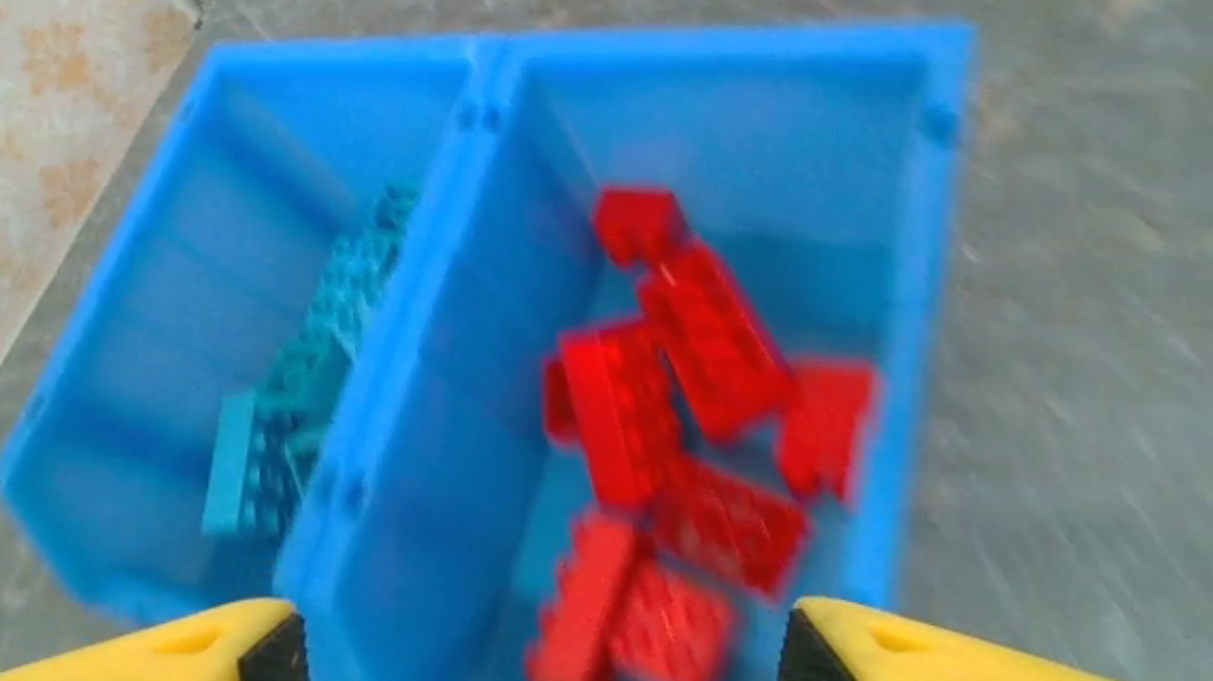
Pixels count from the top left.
Imagine wiping the image blank with a sideways stroke beginning at the left border. Does the container at column 803, row 143 vanish ahead of the centre point?

no

If this photo were rotated 180 degrees, would the container at column 803, row 143 end up right of centre?

no

